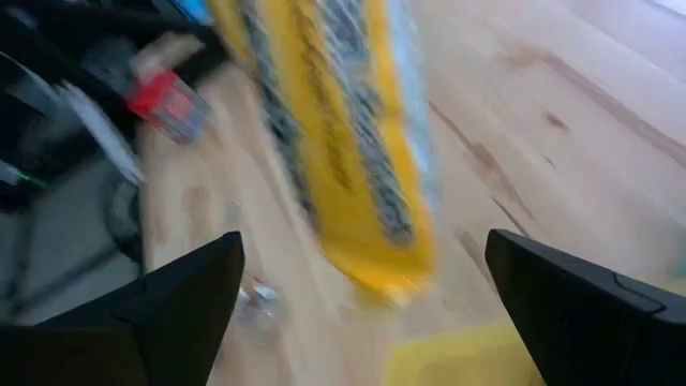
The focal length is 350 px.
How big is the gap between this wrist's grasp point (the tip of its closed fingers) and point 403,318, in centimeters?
19.6

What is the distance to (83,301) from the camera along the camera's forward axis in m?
1.629

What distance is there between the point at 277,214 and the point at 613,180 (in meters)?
0.302

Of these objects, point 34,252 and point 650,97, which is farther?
point 34,252

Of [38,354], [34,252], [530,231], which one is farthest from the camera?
[34,252]

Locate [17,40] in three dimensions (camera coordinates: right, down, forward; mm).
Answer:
(-389, -181, 416)

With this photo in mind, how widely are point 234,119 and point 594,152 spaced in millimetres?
408

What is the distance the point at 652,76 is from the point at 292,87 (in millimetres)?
353

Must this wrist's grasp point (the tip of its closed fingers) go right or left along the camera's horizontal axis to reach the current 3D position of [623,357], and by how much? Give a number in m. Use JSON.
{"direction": "right", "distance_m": 0.041}

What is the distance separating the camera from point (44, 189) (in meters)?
0.590

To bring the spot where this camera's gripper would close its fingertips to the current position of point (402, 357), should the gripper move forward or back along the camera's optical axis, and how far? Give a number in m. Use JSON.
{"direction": "forward", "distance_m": 0.160}

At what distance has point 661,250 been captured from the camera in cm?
23.7

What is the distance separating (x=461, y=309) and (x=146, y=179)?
44.4 cm

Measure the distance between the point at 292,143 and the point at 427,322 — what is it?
9.36 inches

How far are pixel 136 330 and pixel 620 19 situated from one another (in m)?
0.438

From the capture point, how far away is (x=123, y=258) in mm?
1647

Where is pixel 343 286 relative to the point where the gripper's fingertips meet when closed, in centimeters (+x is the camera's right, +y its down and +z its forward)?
(-0.9, 6.7, 20.4)

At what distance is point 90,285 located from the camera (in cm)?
165.5

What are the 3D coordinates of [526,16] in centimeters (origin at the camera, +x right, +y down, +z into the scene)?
(19.6, -18.4, 36.6)

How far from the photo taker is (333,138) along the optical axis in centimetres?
7.7

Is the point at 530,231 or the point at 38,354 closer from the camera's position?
the point at 38,354

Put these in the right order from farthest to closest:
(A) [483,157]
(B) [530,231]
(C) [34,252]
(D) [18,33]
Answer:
(C) [34,252], (D) [18,33], (A) [483,157], (B) [530,231]

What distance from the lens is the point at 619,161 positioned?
272 mm

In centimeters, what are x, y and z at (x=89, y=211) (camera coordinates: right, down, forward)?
(-141.0, 11.6, 193.7)

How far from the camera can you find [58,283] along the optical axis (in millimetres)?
1762

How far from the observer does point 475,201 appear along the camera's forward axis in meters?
0.301

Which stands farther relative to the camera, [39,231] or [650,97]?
[39,231]
